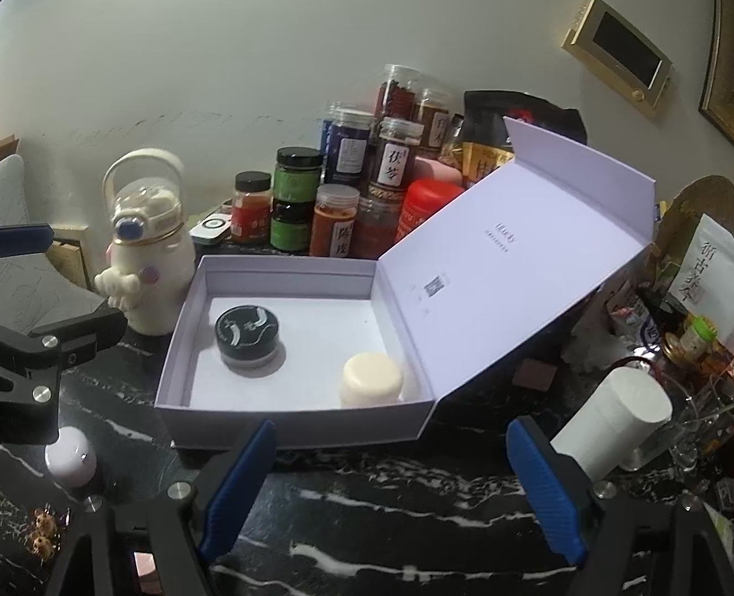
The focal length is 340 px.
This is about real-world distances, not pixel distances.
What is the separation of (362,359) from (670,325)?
445 mm

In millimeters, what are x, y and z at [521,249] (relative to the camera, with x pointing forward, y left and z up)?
(288, -141, 47)

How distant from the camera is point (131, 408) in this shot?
10.12 inches

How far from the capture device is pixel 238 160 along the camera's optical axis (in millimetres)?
595

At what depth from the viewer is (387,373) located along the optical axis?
0.941ft

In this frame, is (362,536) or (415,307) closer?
(362,536)

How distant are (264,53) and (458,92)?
0.354 metres

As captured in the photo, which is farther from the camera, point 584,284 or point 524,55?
point 524,55

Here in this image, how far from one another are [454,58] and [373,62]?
0.139 m

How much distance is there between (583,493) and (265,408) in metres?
0.278

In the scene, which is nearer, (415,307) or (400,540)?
(400,540)

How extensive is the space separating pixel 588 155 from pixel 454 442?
11.61 inches

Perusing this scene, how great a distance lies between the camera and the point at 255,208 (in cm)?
50.3

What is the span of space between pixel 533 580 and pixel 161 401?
1.097ft

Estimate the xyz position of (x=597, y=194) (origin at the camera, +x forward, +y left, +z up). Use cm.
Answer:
(24.8, -20.6, 9.9)

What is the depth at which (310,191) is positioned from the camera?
492mm

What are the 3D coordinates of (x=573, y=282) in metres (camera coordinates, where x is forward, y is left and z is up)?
(0.233, -0.162, 0.015)

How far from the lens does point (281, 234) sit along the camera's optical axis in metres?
0.516

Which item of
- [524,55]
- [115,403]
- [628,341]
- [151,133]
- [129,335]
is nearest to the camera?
[115,403]

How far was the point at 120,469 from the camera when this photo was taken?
205 mm

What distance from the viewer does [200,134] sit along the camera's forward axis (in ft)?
1.867

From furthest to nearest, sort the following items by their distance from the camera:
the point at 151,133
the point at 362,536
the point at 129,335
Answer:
the point at 151,133 → the point at 129,335 → the point at 362,536

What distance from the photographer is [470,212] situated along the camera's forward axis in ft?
1.202
